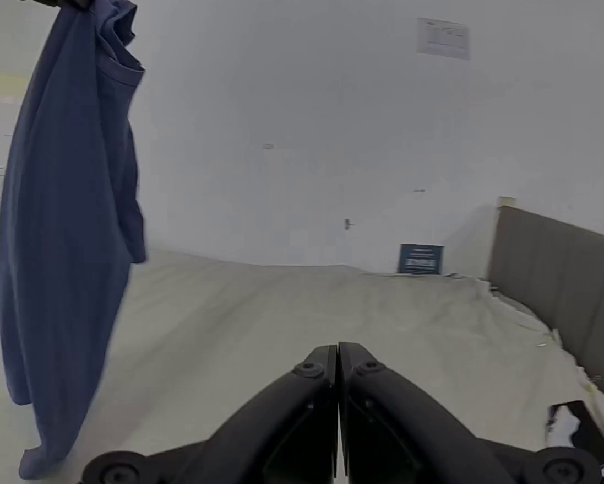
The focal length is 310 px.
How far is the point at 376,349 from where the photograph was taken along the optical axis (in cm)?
66.0

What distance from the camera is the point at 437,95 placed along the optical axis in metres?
1.039

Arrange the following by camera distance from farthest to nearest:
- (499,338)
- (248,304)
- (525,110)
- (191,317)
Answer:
(525,110) → (248,304) → (191,317) → (499,338)

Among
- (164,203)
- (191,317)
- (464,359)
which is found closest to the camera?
(464,359)

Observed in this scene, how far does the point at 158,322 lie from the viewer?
0.718 metres

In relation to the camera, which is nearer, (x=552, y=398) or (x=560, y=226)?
(x=552, y=398)

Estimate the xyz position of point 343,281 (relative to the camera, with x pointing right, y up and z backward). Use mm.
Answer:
(143, -140, -1078)

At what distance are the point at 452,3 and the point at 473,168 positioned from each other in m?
0.712

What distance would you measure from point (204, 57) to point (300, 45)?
0.420 m

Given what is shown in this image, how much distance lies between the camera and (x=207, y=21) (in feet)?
3.624

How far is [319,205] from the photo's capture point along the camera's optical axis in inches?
47.91

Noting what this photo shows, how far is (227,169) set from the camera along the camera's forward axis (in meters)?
1.243

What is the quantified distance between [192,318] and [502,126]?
1.286 m

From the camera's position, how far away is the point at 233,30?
1100 millimetres

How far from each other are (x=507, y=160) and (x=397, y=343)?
903 mm

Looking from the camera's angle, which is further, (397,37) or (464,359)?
(397,37)

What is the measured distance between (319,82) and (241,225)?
0.653m

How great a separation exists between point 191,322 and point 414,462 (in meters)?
0.764

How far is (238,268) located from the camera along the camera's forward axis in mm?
1153

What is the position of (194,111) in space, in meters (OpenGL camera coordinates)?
(-0.472, 0.537, -1.210)

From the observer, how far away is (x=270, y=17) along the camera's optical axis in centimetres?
106.3

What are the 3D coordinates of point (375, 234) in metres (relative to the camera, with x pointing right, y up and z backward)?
(0.290, 0.030, -1.208)
